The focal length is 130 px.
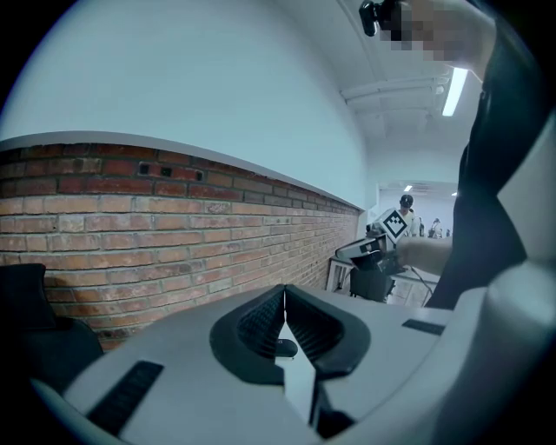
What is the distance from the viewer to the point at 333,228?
147.7 centimetres

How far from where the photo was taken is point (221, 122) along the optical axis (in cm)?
33.7

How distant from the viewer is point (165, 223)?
0.370 m

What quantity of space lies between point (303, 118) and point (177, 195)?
755mm

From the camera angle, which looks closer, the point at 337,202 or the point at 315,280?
the point at 315,280

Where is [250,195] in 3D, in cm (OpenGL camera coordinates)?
(-13.7, 12.5, -62.3)

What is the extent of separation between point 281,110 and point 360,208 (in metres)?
2.175

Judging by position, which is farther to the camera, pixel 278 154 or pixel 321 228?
pixel 321 228

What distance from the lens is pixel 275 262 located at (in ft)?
2.630

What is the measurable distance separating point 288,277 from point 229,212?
2.134ft

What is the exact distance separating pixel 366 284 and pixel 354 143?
181.7 cm

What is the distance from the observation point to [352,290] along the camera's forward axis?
1275 millimetres

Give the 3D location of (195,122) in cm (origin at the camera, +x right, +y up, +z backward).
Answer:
(-23.5, 28.1, -28.4)

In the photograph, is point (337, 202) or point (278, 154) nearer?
point (278, 154)

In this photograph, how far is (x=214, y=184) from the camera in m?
0.487

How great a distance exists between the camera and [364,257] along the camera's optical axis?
311 millimetres

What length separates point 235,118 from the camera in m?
0.368
